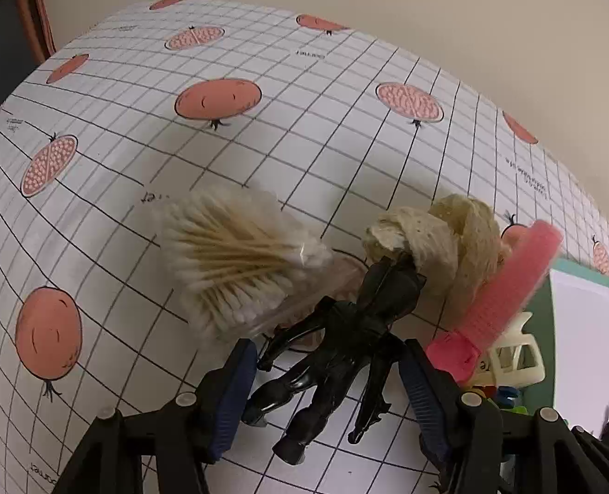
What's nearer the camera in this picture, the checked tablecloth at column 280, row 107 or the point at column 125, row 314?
The point at column 125, row 314.
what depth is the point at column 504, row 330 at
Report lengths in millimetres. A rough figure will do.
113 mm.
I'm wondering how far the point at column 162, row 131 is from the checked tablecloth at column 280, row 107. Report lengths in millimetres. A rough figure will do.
93 mm.
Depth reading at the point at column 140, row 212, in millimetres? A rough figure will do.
158 mm.
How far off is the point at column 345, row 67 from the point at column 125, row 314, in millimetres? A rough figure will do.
283 mm.
